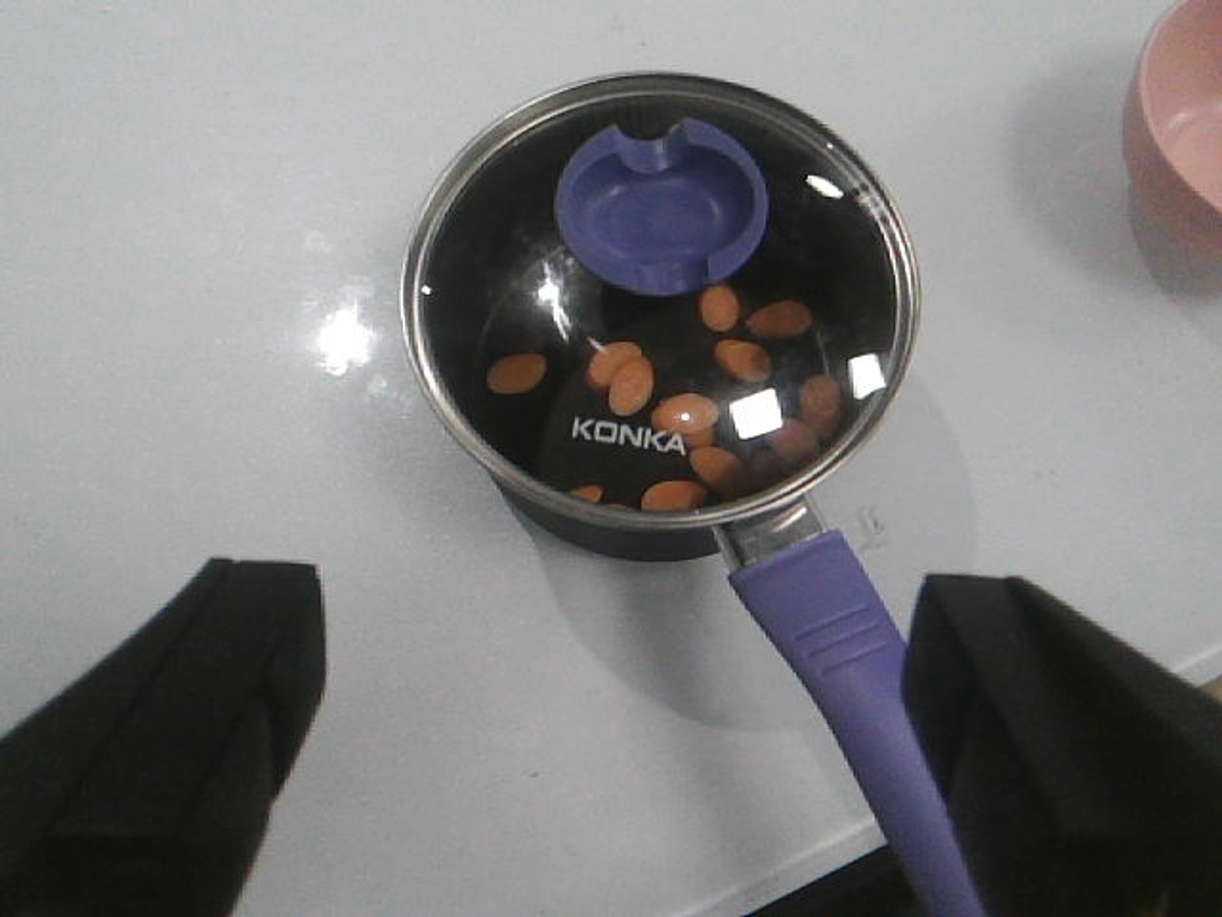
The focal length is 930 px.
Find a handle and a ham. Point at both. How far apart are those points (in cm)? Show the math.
Handle: pixel (841, 640), depth ≈ 26.6 cm
Ham: pixel (692, 413), depth ≈ 38.0 cm
Difference across the image ≈ 7.2 cm
Depth difference = 38.0 − 26.6 = 11.4 cm
Straight-line distance = √(difference across the image² + depth difference²) = √(7.2² + 11.4²) = 13.5 cm
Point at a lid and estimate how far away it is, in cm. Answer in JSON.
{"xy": [499, 287], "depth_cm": 38.7}
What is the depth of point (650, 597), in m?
0.365
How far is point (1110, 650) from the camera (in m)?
0.084
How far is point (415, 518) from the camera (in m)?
0.378
